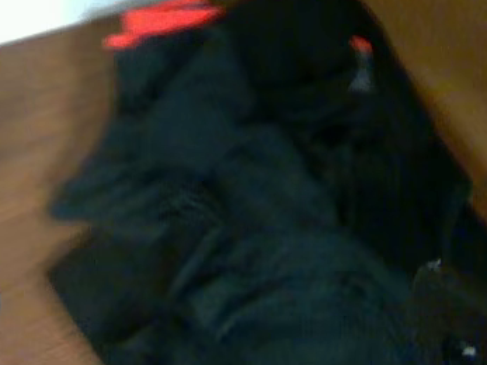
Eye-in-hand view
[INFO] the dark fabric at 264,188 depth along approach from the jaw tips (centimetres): 17.1
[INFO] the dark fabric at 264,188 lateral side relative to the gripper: right
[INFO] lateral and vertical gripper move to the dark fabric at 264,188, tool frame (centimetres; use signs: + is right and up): (4.0, -8.8)
